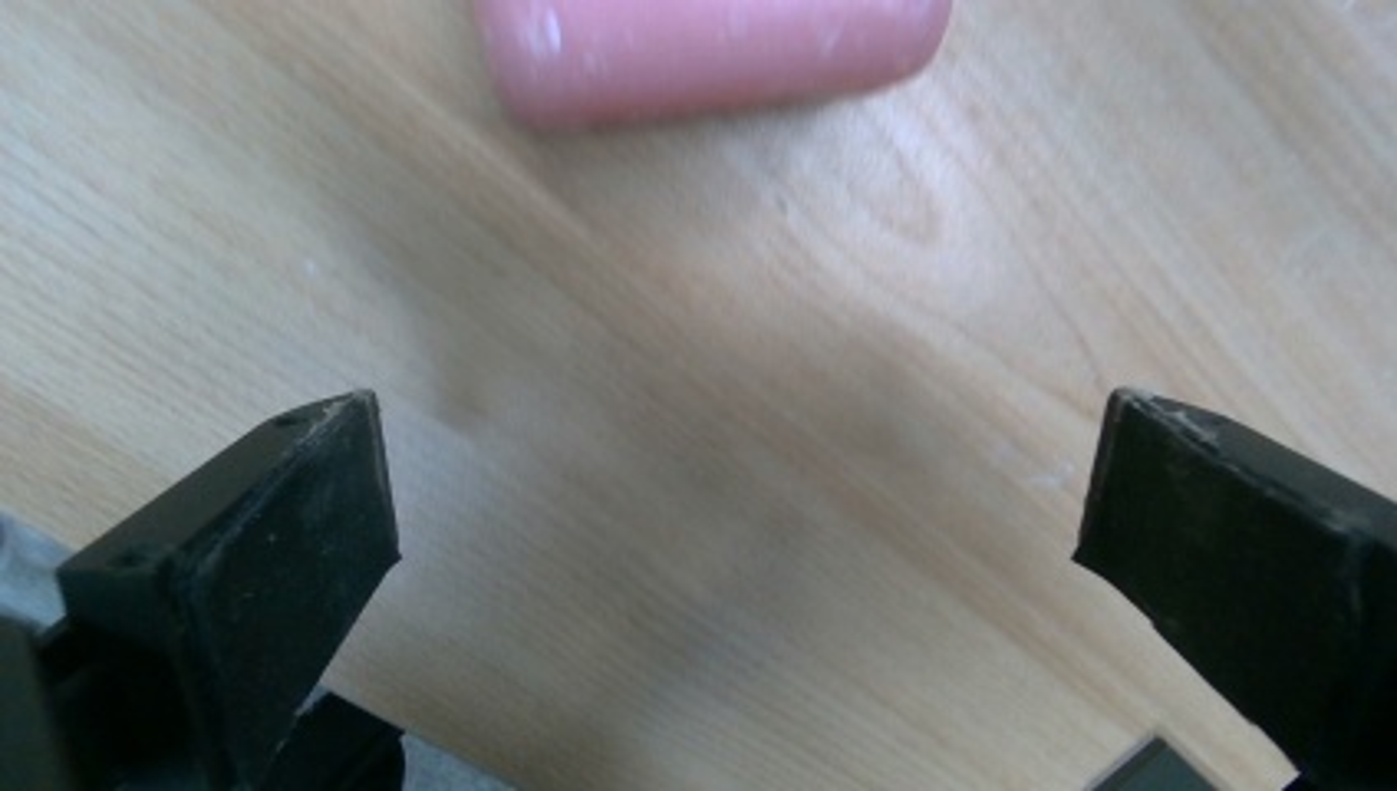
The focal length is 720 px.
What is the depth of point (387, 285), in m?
0.106
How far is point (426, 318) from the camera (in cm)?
10.8
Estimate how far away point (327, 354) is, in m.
0.108
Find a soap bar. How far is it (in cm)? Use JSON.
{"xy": [710, 51], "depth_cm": 7.5}
